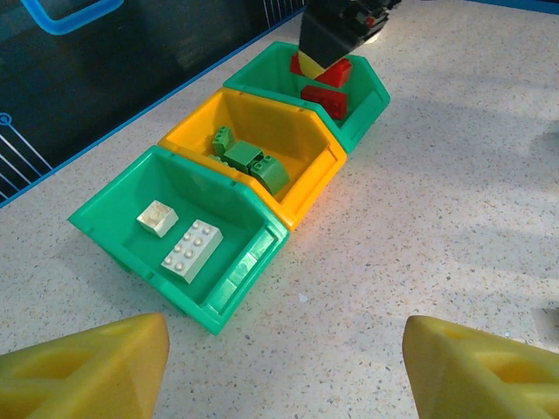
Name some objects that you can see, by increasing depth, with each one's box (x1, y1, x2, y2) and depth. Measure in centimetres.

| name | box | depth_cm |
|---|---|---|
| white toy brick | [162, 220, 223, 284] | 35.8 |
| green plastic bin | [69, 146, 289, 334] | 37.4 |
| white toy brick | [137, 201, 178, 238] | 38.7 |
| green toy brick | [250, 155, 289, 196] | 39.8 |
| green toy brick | [223, 141, 264, 175] | 41.3 |
| yellow plastic bin | [158, 88, 347, 231] | 41.7 |
| green toy brick | [212, 127, 235, 157] | 43.0 |
| red toy brick | [300, 85, 348, 120] | 46.1 |
| green plastic bin | [224, 42, 390, 154] | 48.4 |

